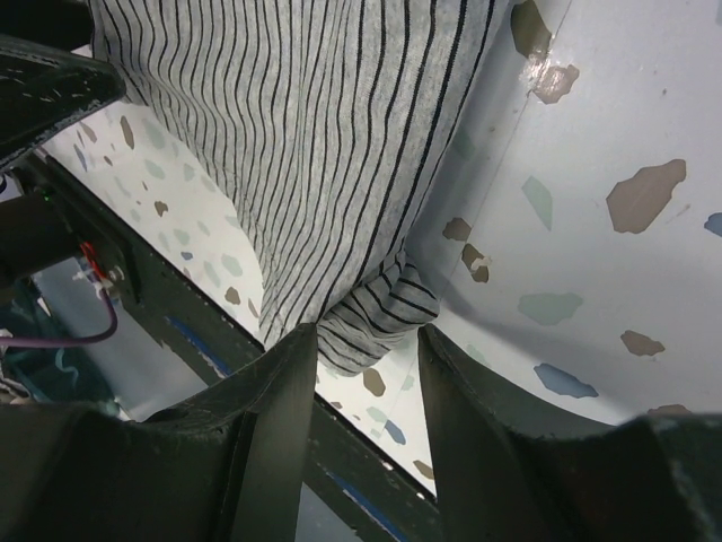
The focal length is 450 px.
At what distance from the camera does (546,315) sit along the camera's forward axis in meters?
0.135

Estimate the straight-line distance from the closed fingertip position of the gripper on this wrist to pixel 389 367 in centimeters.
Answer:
5.9

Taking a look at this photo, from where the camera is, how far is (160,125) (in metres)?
0.231

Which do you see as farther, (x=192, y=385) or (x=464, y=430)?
(x=192, y=385)

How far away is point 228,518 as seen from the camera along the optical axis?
0.066 m

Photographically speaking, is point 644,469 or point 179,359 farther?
point 179,359

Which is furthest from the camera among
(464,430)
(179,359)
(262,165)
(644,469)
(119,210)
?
(179,359)

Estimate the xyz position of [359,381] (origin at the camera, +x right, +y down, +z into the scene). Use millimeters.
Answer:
(-5, 52, 225)

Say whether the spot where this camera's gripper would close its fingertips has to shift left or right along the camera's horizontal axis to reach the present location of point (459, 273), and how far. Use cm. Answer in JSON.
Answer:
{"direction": "right", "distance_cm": 3.2}

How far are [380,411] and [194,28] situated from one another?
0.187m

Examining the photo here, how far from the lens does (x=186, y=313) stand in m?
0.336

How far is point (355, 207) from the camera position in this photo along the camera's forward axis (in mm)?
133

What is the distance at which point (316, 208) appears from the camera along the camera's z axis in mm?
148

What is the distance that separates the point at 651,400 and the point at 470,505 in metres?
0.084

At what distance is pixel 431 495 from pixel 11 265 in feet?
1.177

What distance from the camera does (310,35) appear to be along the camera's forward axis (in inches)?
5.03

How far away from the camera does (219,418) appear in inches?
2.76

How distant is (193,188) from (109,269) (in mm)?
198

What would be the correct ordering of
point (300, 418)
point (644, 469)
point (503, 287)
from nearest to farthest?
1. point (644, 469)
2. point (300, 418)
3. point (503, 287)

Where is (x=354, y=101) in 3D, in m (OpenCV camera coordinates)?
(-0.004, -0.047, 0.119)

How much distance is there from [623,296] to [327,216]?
0.291ft

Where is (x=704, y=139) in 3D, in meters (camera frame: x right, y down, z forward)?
(0.069, -0.028, 0.090)

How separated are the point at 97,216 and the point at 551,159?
36.1cm

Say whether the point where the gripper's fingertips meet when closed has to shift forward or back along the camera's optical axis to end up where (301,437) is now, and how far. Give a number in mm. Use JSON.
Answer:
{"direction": "back", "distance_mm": 32}

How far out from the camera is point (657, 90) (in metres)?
0.091

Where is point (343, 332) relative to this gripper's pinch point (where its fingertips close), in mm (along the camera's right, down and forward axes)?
(-8, 2, 12)

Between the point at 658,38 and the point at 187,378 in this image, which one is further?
the point at 187,378
